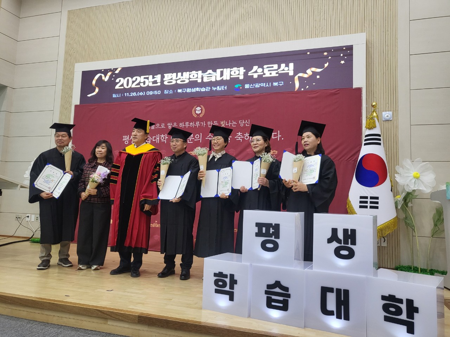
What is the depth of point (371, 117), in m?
4.340
